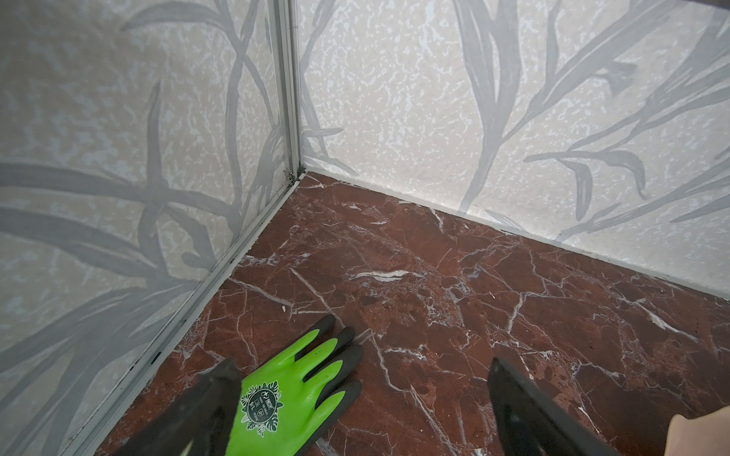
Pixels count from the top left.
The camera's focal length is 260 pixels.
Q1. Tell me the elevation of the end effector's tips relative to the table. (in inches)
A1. About 10 inches.

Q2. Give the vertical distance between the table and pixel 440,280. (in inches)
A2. About 0 inches.

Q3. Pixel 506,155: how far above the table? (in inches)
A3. About 5 inches.

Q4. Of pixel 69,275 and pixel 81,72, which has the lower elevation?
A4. Pixel 69,275.

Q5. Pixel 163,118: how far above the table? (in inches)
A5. About 7 inches.

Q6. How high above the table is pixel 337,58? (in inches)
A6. About 8 inches.

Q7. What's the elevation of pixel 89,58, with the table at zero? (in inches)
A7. About 10 inches.

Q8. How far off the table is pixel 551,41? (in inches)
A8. About 11 inches.

